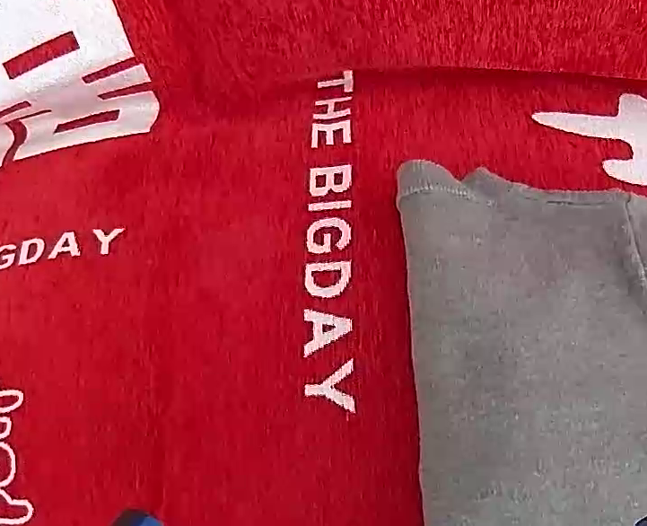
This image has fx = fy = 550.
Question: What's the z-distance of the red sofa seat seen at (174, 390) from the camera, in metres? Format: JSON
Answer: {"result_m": 0.427}

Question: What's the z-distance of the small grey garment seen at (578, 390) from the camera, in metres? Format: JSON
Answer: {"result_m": 0.293}

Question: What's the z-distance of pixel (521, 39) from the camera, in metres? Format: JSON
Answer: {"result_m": 0.405}

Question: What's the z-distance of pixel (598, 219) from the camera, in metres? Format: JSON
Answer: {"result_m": 0.348}

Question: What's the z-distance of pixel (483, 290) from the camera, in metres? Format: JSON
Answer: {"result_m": 0.332}

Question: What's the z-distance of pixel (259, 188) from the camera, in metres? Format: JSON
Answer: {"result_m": 0.478}

